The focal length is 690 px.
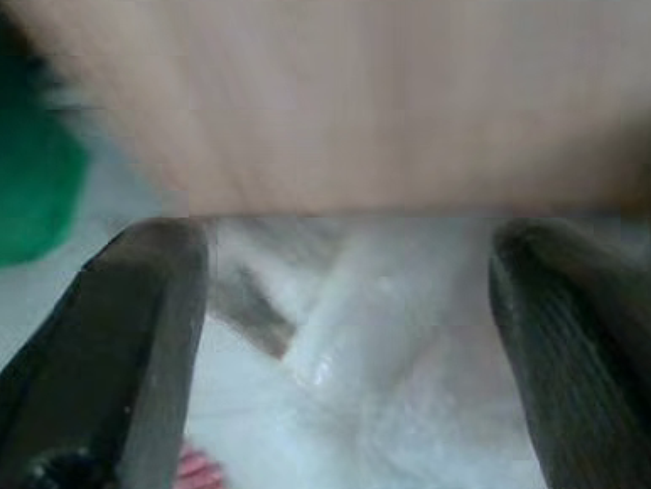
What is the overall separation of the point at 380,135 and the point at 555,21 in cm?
16.5

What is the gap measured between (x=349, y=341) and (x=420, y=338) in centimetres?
6.9

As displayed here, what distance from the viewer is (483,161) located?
1.841ft

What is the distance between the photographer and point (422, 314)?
68.1 cm

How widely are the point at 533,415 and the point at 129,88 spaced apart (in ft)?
1.44

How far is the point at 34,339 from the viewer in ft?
0.22

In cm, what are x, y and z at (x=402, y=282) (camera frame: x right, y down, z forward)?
(7.7, 3.8, 70.0)

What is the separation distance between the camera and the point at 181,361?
3.12 inches

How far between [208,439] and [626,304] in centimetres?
63.6

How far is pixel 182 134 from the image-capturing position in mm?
531

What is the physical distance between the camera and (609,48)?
422 millimetres

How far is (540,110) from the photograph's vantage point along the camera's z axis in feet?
1.60

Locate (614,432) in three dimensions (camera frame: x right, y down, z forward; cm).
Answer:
(2.8, 1.8, 6.8)

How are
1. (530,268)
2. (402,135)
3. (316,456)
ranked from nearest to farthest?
(530,268)
(402,135)
(316,456)

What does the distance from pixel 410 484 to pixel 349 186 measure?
0.27 metres

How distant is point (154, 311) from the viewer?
0.07m

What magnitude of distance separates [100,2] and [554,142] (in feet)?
1.13

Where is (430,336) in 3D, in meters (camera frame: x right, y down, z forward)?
(0.101, 0.088, 0.670)

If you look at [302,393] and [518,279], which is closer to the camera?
[518,279]

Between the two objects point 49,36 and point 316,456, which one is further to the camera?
point 316,456

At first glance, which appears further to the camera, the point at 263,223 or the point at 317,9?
the point at 263,223

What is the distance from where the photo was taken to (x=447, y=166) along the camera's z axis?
1.872 ft

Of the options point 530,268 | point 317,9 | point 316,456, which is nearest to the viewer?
point 530,268
